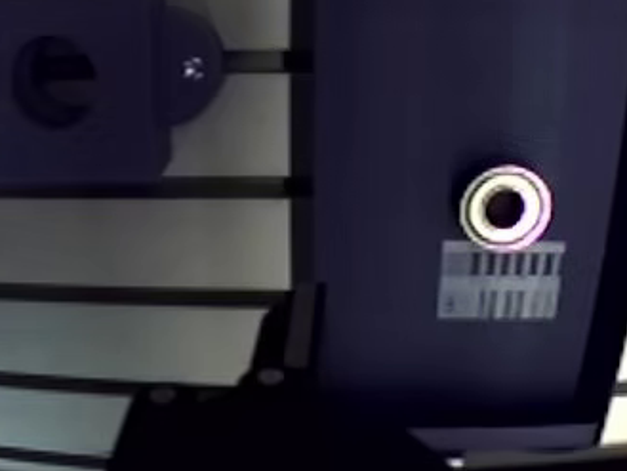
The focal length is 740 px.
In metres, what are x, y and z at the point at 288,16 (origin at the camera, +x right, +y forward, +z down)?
(-0.009, 0.257, -0.079)

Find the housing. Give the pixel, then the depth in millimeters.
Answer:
[63,71], 266 millimeters

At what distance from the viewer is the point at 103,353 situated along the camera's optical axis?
0.32 meters

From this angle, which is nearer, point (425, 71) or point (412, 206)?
point (425, 71)

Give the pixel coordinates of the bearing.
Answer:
[509,206]

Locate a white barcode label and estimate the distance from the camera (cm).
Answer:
(500,277), 28.9 cm

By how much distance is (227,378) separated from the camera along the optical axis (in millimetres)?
325

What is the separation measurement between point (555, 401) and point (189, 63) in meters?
0.21

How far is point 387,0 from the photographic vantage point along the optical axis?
0.25m

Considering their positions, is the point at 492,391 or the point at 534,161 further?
the point at 492,391

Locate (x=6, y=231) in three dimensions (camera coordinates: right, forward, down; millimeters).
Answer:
(-134, 300, -1)

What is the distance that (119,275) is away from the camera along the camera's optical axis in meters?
0.30

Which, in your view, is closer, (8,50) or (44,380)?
(8,50)

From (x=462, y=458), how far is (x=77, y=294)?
0.18 m

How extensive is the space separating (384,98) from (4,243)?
0.17m

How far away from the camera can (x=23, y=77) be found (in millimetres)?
252

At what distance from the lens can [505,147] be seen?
0.876ft

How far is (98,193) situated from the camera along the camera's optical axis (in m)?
0.29

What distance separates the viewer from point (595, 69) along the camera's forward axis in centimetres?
25.2

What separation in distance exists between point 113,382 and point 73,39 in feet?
0.55
